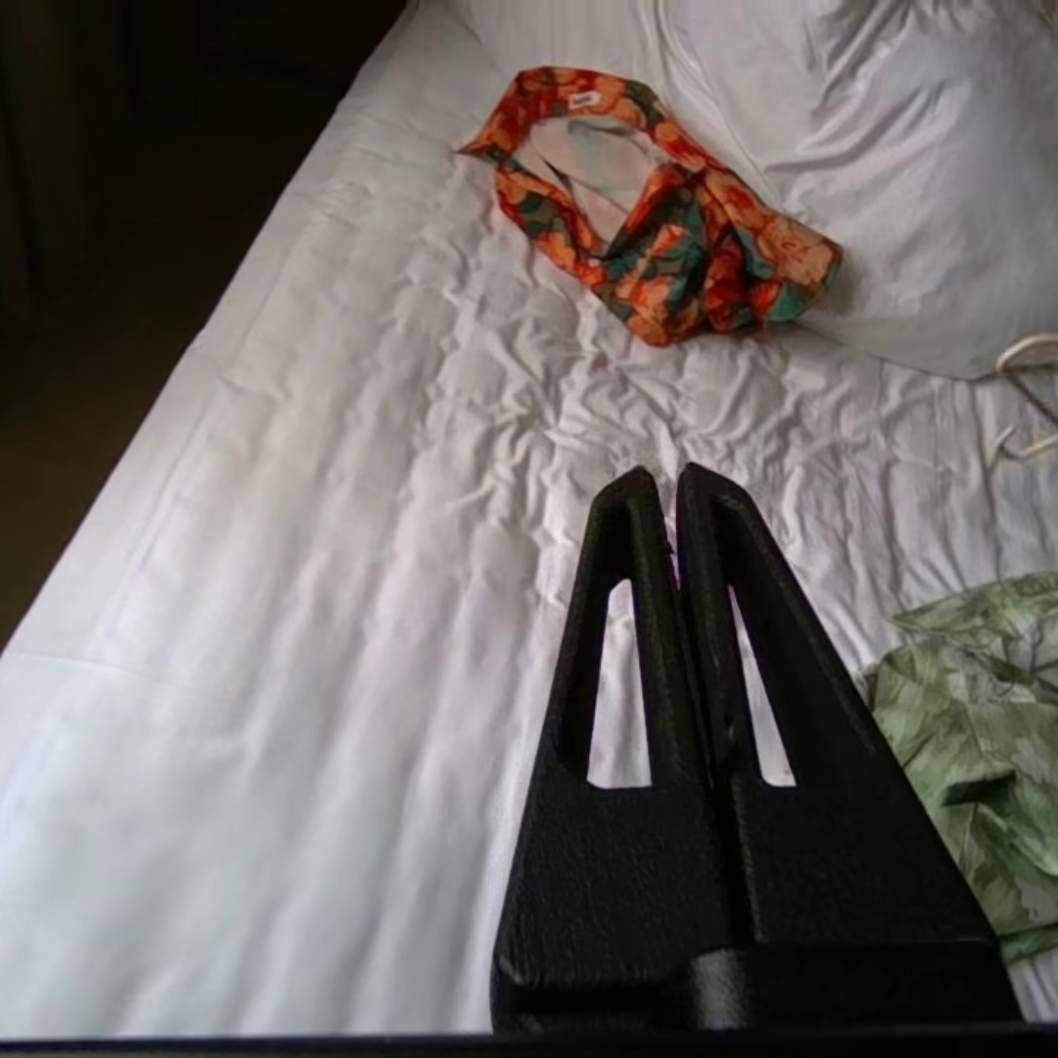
- Find the depth of the pillow at [938, 137]. Measure in inches. A rough figure will do.
- Approximately 41 inches.
- Is the orange patterned garment at [709, 262] more than 5 inches in width? (yes/no)
- Yes.
- I want to know how far the orange patterned garment at [709, 262] is from the camera. Measure in inches. A rough figure will do.
- Approximately 40 inches.
